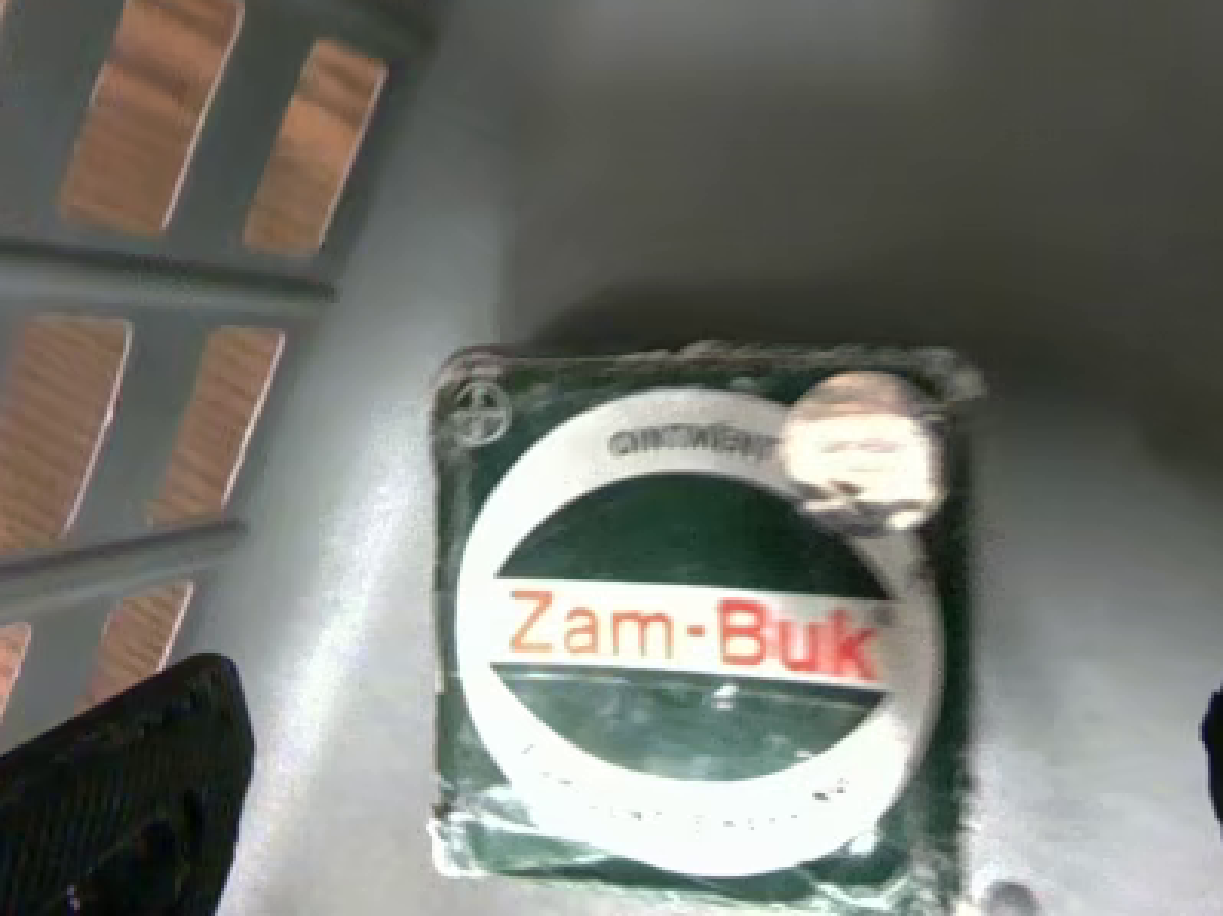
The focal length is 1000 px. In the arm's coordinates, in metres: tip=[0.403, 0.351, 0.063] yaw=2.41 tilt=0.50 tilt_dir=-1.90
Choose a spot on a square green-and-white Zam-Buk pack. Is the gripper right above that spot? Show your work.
Square green-and-white Zam-Buk pack: at (706, 623)
Going straight down, the gripper lands at: (728, 685)
Error right in the picture ~ -0.003 m
Error up in the picture ~ 0.006 m
Picture right, in the arm's axes = (cos(yaw), sin(yaw)) = (cos(2.41), sin(2.41)) = (-0.744, 0.668)
Picture up, in the arm's axes = (-sin(yaw), cos(yaw)) = (-0.668, -0.744)
Move = error right * picture right + error up * picture up = -0.003 * (-0.744, 0.668) + 0.006 * (-0.668, -0.744) = (-0.002, -0.006) m
New position = tip + move = (0.403, 0.351) + (-0.002, -0.006) = (0.401, 0.345) m
Distance to move = sqrt((-0.002)**2 + (-0.006)**2) = 0.006 m
Lined up (within 0.02 m)? 0.006 < 0.02, so yes
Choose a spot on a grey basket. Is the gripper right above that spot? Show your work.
Grey basket: at (102, 274)
Going straight down, the gripper lands at: (728, 685)
Error right in the picture ~ -0.059 m
Error up in the picture ~ 0.042 m
Picture right, in the arm's axes = (cos(yaw), sin(yaw)) = (cos(2.41), sin(2.41)) = (-0.744, 0.668)
Picture up, in the arm's axes = (-sin(yaw), cos(yaw)) = (-0.668, -0.744)
Move = error right * picture right + error up * picture up = -0.059 * (-0.744, 0.668) + 0.042 * (-0.668, -0.744) = (0.016, -0.071) m
New position = tip + move = (0.403, 0.351) + (0.016, -0.071) = (0.419, 0.280) m
Distance to move = sqrt(0.016**2 + (-0.071)**2) = 0.073 m
Lined up (within 0.02 m)? 0.073 >= 0.02, so no
